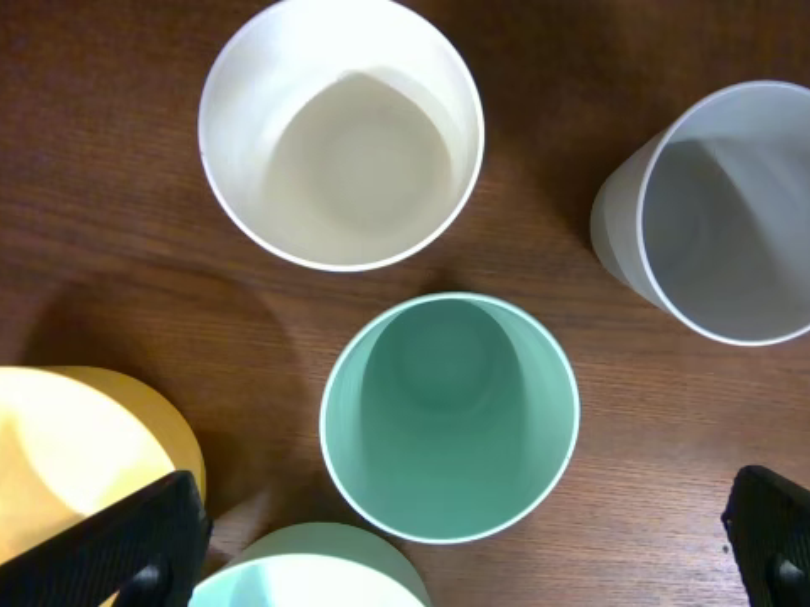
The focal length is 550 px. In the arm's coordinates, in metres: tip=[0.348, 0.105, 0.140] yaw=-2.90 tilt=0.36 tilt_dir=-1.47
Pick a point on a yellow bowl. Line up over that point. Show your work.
Yellow bowl: at (56, 437)
Going straight down, the gripper lands at: (452, 349)
Offset right in the picture ≈ -0.172 m
Offset up in the picture ≈ -0.039 m
Picture right, in the arm's axes = (cos(yaw), sin(yaw)) = (cos(-2.90), sin(-2.90)) = (-0.971, -0.239)
Picture up, in the arm's axes = (-sin(yaw), cos(yaw)) = (0.239, -0.971)
Move = offset right · picture right + offset up · picture up = -0.172 · (-0.971, -0.239) + (-0.039) · (0.239, -0.971) = (0.158, 0.079) m
Goal = tip + move = (0.348, 0.105) + (0.158, 0.079) = (0.506, 0.184) m
Distance to move = √(0.158² + 0.079²) = 0.177 m
Lined up already (within 0.02 m)? 0.177 ≥ 0.02, so no
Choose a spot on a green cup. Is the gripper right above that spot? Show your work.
Green cup: at (449, 410)
Going straight down, the gripper lands at: (452, 349)
Offset right in the picture ≈ -0.001 m
Offset up in the picture ≈ -0.028 m
Picture right, in the arm's axes = (cos(yaw), sin(yaw)) = (cos(-2.90), sin(-2.90)) = (-0.971, -0.239)
Picture up, in the arm's axes = (-sin(yaw), cos(yaw)) = (0.239, -0.971)
Move = offset right · picture right + offset up · picture up = -0.001 · (-0.971, -0.239) + (-0.028) · (0.239, -0.971) = (-0.006, 0.027) m
Goal = tip + move = (0.348, 0.105) + (-0.006, 0.027) = (0.342, 0.132) m
Distance to move = √((-0.006)² + 0.027²) = 0.028 m
Lined up (within 0.02 m)? 0.028 ≥ 0.02, so no
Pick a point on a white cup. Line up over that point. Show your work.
White cup: at (738, 211)
Going straight down, the gripper lands at: (452, 349)
Offset right in the picture ≈ 0.118 m
Offset up in the picture ≈ 0.060 m
Picture right, in the arm's axes = (cos(yaw), sin(yaw)) = (cos(-2.90), sin(-2.90)) = (-0.971, -0.239)
Picture up, in the arm's axes = (-sin(yaw), cos(yaw)) = (0.239, -0.971)
Move = offset right · picture right + offset up · picture up = 0.118 · (-0.971, -0.239) + 0.060 · (0.239, -0.971) = (-0.100, -0.086) m
Goal = tip + move = (0.348, 0.105) + (-0.100, -0.086) = (0.248, 0.019) m
Distance to move = √((-0.100)² + (-0.086)²) = 0.132 m
Lined up already (within 0.02 m)? 0.132 ≥ 0.02, so no
